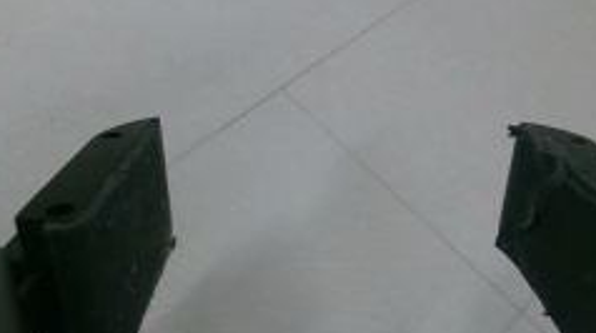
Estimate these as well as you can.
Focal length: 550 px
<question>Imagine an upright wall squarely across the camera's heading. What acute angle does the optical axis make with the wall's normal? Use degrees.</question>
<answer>59°</answer>
